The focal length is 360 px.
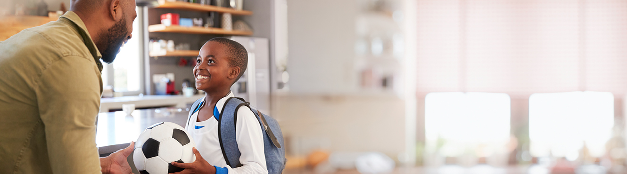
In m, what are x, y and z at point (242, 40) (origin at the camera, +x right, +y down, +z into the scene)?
(-0.77, -0.50, 3.89)

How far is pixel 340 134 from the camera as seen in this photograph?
4121mm

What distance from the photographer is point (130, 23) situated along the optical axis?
71 centimetres

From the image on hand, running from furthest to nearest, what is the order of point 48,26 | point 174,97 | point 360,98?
1. point 360,98
2. point 174,97
3. point 48,26

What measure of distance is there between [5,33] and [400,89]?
3688 millimetres

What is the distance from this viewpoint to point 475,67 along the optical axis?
504cm

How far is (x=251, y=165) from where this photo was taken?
2.46ft

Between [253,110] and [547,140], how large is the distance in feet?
15.6

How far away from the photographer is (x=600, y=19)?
4.67 meters

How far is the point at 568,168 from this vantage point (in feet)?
14.1

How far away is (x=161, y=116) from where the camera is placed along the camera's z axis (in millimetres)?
1515

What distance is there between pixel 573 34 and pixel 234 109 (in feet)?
18.3

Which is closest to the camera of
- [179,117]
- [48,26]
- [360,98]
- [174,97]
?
[48,26]

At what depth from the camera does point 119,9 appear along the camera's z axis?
2.23 ft

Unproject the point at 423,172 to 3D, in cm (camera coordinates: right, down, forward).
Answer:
(138, 109, 457)

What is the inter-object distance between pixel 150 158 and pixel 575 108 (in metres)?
5.22

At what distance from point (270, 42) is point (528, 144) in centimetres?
346

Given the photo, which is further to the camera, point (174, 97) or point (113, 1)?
point (174, 97)

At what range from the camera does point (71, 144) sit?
56 centimetres

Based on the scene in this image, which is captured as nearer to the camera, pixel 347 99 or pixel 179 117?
pixel 179 117

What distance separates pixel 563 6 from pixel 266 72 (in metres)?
4.08

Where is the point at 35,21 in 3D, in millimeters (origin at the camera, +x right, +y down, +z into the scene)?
(-2098, -492, 2730)
